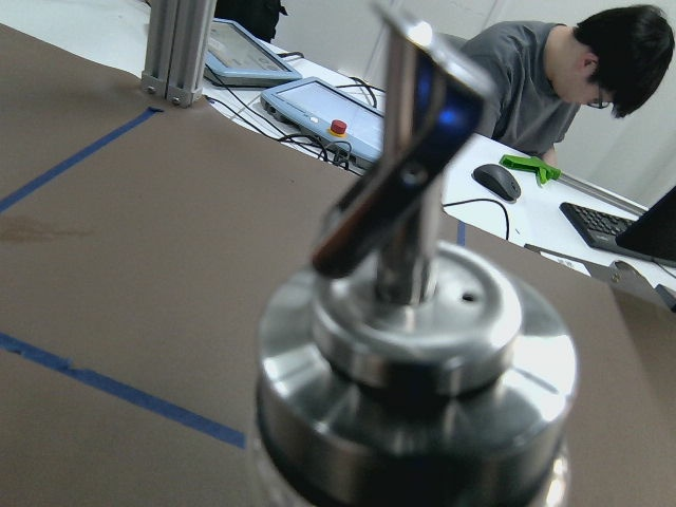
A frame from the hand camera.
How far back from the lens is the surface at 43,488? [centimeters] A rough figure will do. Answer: Depth: 25 centimetres.
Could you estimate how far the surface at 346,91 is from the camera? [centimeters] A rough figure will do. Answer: About 112 centimetres from the camera.
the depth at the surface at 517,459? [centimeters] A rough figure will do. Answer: About 12 centimetres from the camera.
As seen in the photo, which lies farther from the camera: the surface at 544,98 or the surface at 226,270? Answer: I think the surface at 544,98.
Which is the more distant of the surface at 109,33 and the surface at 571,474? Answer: It would be the surface at 109,33.
